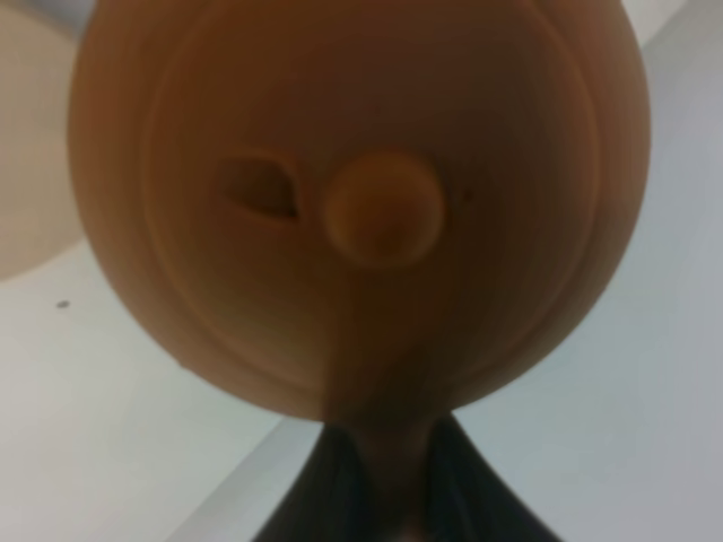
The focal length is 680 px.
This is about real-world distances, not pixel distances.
The point at column 59, row 457 and the point at column 685, row 114 are 34.1 cm apart.
The point at column 530, row 419 lies at roughly 34.0 cm from the camera.
The point at column 59, row 457 has a depth from the camera of 33.9 cm.
Seen from the camera, the point at column 567, row 377 lies at a depth of 32.7 cm.
In this image, the depth of the point at column 646, row 447 is roughly 31.3 cm.
Relative to the camera, the point at column 238, row 473 is deeper than the point at column 685, row 114 by 6.2 cm.
In this image, the depth of the point at column 464, row 518 is roughly 8.4 cm.
